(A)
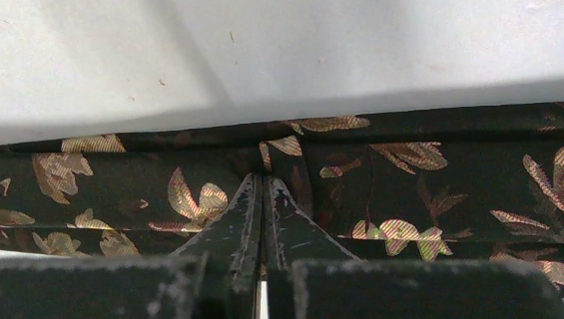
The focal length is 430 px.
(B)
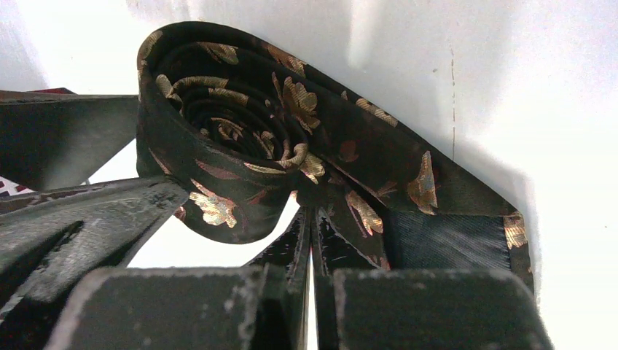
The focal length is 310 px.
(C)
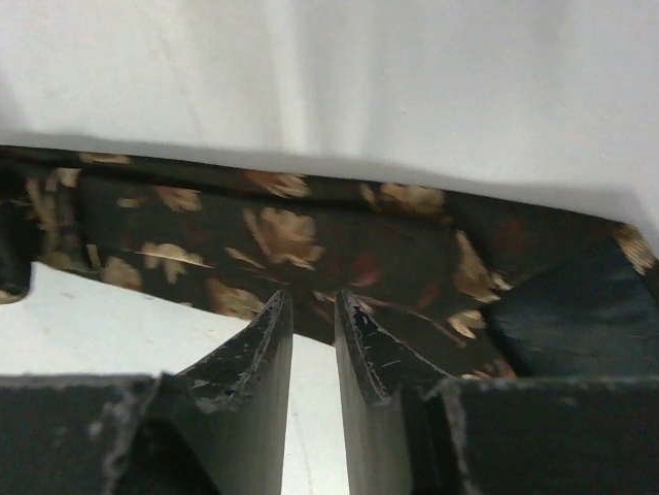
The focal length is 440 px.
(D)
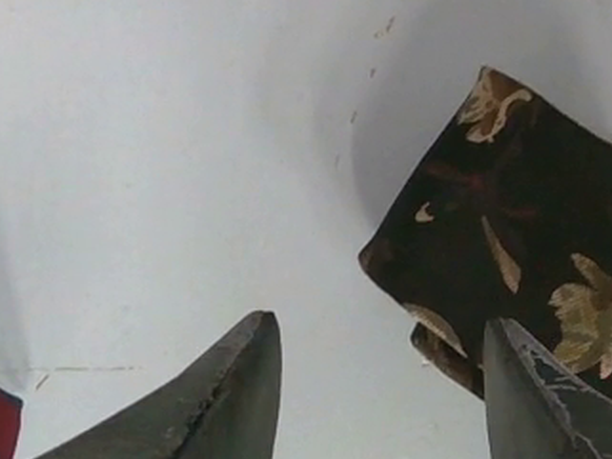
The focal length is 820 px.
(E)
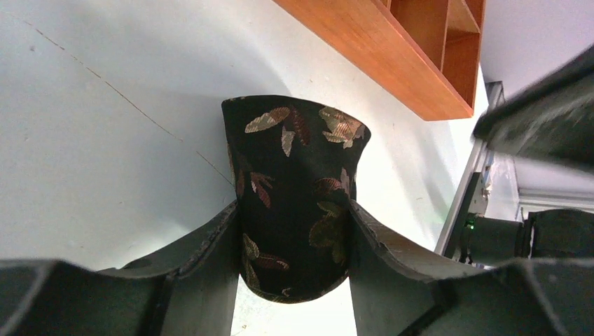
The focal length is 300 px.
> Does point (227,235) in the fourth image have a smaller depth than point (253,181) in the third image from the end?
No.
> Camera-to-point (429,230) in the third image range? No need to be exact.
6 in.
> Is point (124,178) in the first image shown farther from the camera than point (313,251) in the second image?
Yes.
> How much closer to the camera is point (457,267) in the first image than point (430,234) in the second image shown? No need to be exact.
4 in.
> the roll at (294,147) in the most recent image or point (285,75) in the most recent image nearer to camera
The roll at (294,147) in the most recent image.
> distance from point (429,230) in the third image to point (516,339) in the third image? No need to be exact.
2 in.
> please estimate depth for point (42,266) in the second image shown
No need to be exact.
4 in.
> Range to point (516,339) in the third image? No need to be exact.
6 in.
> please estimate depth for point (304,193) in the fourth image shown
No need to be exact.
10 in.
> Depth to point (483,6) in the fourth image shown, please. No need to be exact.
10 in.
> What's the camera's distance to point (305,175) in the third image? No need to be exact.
7 in.
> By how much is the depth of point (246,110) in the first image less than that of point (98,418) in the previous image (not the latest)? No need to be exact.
5 in.
